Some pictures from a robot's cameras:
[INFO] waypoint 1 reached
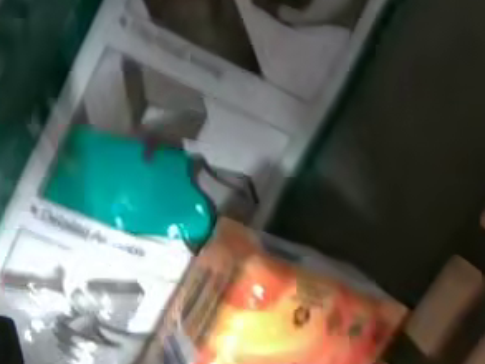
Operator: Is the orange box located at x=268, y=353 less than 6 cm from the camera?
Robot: no
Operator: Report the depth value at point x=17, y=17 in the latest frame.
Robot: about 11.7 cm
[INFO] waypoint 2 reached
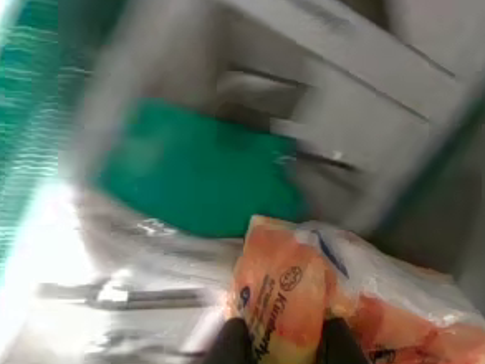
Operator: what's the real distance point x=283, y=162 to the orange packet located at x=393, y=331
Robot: about 3.3 cm
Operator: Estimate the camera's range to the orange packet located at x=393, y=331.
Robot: about 8.2 cm
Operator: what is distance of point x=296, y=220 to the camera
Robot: about 9.8 cm
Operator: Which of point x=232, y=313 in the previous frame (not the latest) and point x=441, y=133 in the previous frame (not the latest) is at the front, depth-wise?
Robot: point x=232, y=313 in the previous frame (not the latest)
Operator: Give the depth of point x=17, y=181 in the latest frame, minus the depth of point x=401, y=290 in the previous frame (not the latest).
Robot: -5.7 cm
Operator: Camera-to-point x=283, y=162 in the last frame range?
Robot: about 9.4 cm
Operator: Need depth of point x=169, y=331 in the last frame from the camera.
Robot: about 10.4 cm
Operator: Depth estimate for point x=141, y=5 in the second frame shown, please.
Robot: about 8.5 cm
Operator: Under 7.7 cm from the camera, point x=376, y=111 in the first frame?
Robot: no
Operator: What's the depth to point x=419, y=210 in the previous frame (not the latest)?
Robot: about 14.7 cm
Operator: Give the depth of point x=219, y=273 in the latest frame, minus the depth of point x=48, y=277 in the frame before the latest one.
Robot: -3.7 cm
